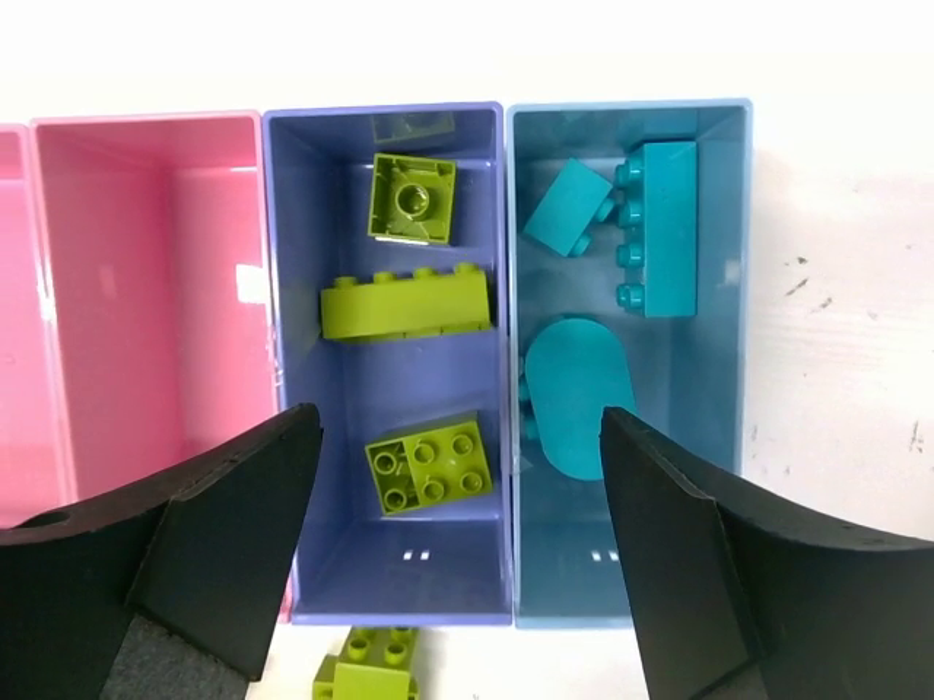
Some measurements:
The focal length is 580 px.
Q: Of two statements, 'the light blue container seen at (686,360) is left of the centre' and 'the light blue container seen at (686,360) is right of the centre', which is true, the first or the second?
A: The second.
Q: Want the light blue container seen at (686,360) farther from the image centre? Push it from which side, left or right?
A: Left.
